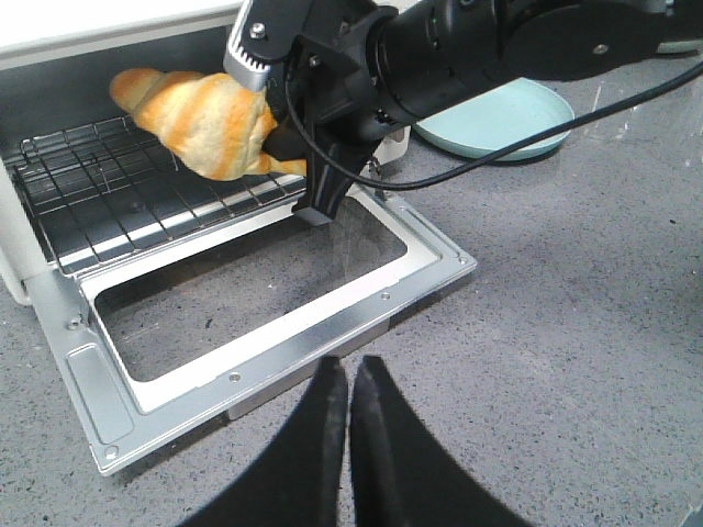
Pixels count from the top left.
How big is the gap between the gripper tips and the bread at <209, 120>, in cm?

28.4 centimeters

